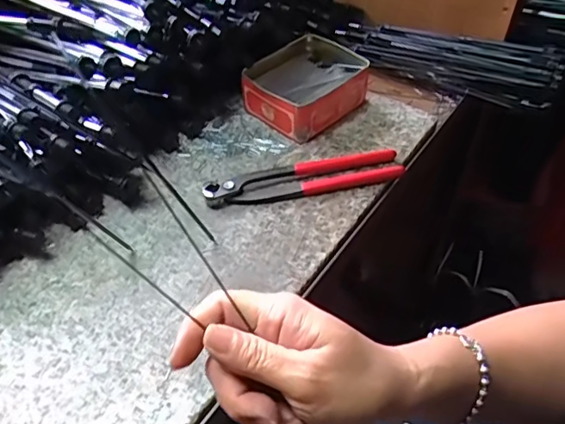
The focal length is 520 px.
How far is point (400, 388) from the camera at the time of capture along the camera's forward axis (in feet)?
0.881

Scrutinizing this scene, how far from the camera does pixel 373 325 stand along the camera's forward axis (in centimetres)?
127.7

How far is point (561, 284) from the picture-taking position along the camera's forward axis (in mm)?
1500

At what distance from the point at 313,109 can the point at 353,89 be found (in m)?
0.075

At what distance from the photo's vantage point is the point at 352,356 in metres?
0.259

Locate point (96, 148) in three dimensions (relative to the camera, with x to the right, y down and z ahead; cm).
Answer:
(-17.3, -5.9, 48.5)

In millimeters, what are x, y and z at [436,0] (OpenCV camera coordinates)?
(192, -264, 654)

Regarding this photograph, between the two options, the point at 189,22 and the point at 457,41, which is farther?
the point at 457,41

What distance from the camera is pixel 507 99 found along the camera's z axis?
0.601 m

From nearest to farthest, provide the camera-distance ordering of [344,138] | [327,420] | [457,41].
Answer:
[327,420] < [344,138] < [457,41]

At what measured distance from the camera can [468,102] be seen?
62.3cm

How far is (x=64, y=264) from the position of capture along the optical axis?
465 mm

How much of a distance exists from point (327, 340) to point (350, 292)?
3.258 feet

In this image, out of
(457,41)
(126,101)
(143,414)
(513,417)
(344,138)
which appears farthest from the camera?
(457,41)

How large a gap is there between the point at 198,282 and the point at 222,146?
177 millimetres

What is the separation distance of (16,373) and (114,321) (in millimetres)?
77

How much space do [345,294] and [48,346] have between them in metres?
0.900

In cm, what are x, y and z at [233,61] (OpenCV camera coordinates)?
(-5.4, -16.6, 57.8)

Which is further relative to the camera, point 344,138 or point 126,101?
point 344,138

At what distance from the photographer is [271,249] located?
0.472 m

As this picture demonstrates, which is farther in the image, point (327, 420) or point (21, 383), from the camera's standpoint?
point (21, 383)

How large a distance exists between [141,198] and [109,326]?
14.0 centimetres

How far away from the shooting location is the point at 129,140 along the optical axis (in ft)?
1.772
